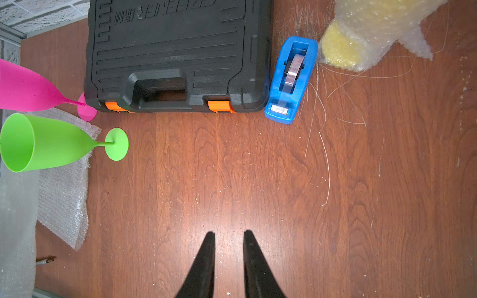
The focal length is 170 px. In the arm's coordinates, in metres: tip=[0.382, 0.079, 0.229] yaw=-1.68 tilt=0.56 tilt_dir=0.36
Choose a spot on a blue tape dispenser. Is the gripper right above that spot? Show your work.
Blue tape dispenser: pixel (298, 52)
Spot straight below the gripper: (264, 180)
Error right in the image: about 0.056 m
Error up in the image: about 0.193 m
Image right, in the arm's axes = (cos(yaw), sin(yaw)) = (cos(-1.68), sin(-1.68)) = (-0.109, -0.994)
Image up, in the arm's axes = (-sin(yaw), cos(yaw)) = (0.994, -0.109)
Move = error right * image right + error up * image up = 0.056 * (-0.109, -0.994) + 0.193 * (0.994, -0.109) = (0.186, -0.077) m
Goal = tip + move = (0.382, 0.079) + (0.186, -0.077) = (0.568, 0.002) m
Length of the move = sqrt(0.186^2 + (-0.077)^2) = 0.201 m
Lined up (within 0.02 m)? 0.201 >= 0.02, so no
